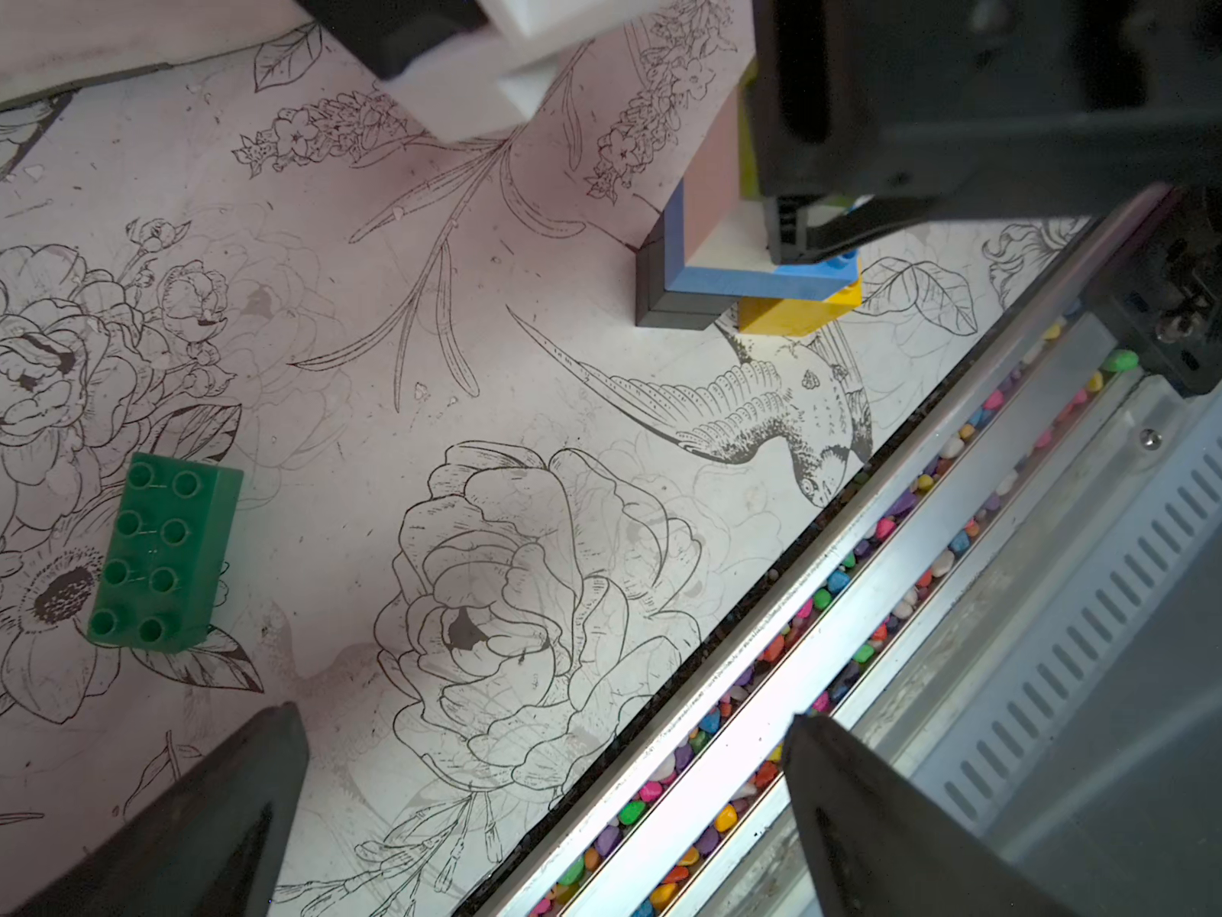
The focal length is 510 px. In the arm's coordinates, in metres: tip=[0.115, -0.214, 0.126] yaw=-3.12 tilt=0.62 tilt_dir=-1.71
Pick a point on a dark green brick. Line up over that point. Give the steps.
Dark green brick: pixel (164, 552)
Where the gripper would land: (517, 626)
Offset right in the image ≈ -0.126 m
Offset up in the image ≈ 0.030 m
Image right, in the arm's axes = (cos(yaw), sin(yaw)) = (cos(-3.12), sin(-3.12)) = (-1.000, -0.022)
Image up, in the arm's axes = (-sin(yaw), cos(yaw)) = (0.022, -1.000)
Move = offset right · image right + offset up · image up = -0.126 · (-1.000, -0.022) + 0.030 · (0.022, -1.000) = (0.127, -0.027) m
Goal = tip + move = (0.115, -0.214) + (0.127, -0.027) = (0.242, -0.241) m
Length of the move = √(0.127² + (-0.027)²) = 0.130 m
Lined up to begin with (within 0.02 m)? 0.130 ≥ 0.02, so no
